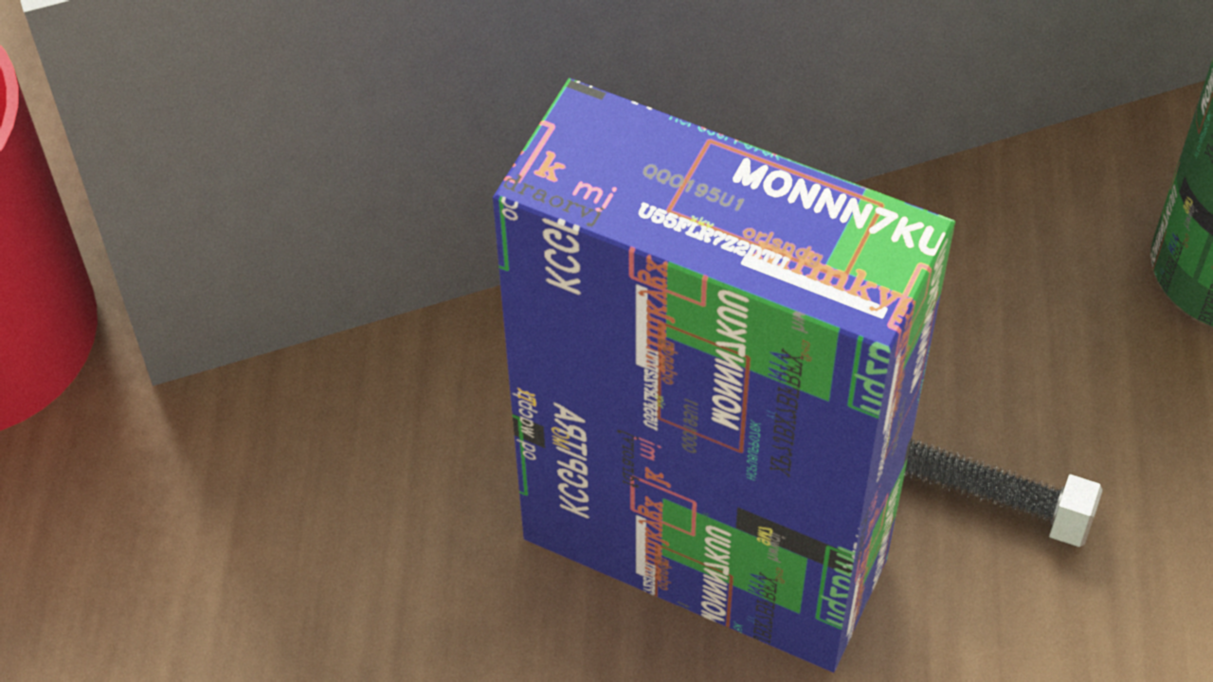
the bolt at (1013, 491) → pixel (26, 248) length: 28.9 centimeters.
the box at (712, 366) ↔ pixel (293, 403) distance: 19.4 centimeters.
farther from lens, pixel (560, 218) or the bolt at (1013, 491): The bolt at (1013, 491).
